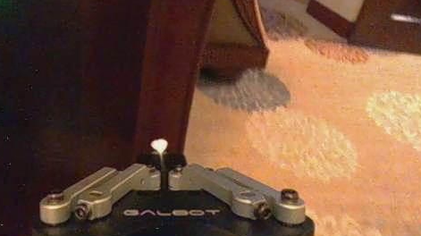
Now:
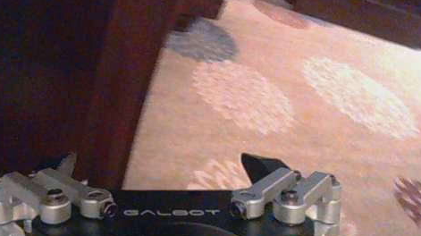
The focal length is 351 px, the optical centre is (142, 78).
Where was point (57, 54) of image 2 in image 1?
[100, 139]
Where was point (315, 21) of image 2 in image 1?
[375, 52]
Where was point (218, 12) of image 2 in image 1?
[266, 60]
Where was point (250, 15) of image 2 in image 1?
[301, 56]
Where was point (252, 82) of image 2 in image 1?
[308, 127]
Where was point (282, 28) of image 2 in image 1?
[338, 65]
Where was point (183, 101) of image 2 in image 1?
[236, 155]
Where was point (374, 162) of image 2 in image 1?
out of view
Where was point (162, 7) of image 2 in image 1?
[180, 91]
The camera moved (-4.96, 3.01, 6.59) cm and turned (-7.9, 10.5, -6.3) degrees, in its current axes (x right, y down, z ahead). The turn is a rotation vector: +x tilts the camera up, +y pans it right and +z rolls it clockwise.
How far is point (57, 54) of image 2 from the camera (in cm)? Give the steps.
In image 1: (100, 139)
Lens distortion: small
With the camera's turn undone = (100, 139) rotated by (7.9, -10.5, 6.3) degrees = (30, 83)
Parallax in y = 83 - 54 = 29 px
Pixels from centre = 83 - 78 = 5 px
Depth = (focal length * move down - pixels from centre * move ahead) / parallax = (351 * 3.01 - 5 * 6.59) / 29 = (1056.51 - 32.95) / 29 = 1023.56 / 29 = 35.3 cm
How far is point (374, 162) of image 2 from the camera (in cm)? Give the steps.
In image 1: out of view, so can't triangulate
Estimated depth: about 99.5 cm
